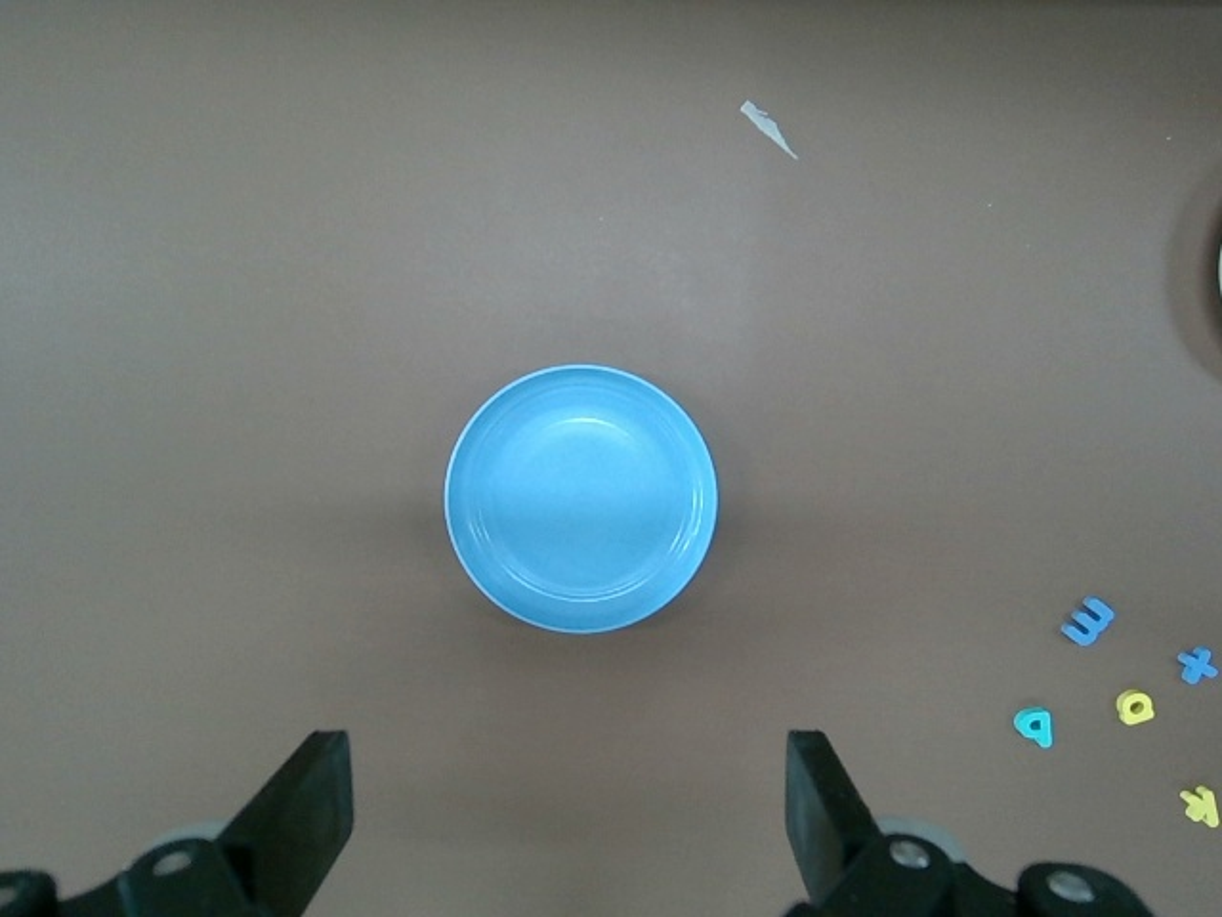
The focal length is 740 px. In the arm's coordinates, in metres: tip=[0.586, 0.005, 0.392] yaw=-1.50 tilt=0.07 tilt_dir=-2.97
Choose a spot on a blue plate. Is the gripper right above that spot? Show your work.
Blue plate: pixel (581, 495)
Spot straight below the gripper: (599, 471)
Error right in the picture ≈ -0.014 m
Error up in the picture ≈ -0.018 m
Picture right, in the arm's axes = (cos(yaw), sin(yaw)) = (cos(-1.50), sin(-1.50)) = (0.071, -0.997)
Picture up, in the arm's axes = (-sin(yaw), cos(yaw)) = (0.997, 0.071)
Move = error right × picture right + error up × picture up = -0.014 × (0.071, -0.997) + (-0.018) × (0.997, 0.071) = (-0.019, 0.013) m
Target = tip + move = (0.586, 0.005) + (-0.019, 0.013) = (0.567, 0.018) m
Distance to move = √((-0.019)² + 0.013²) = 0.023 m
Lined up (within 0.02 m)? 0.023 ≥ 0.02, so no
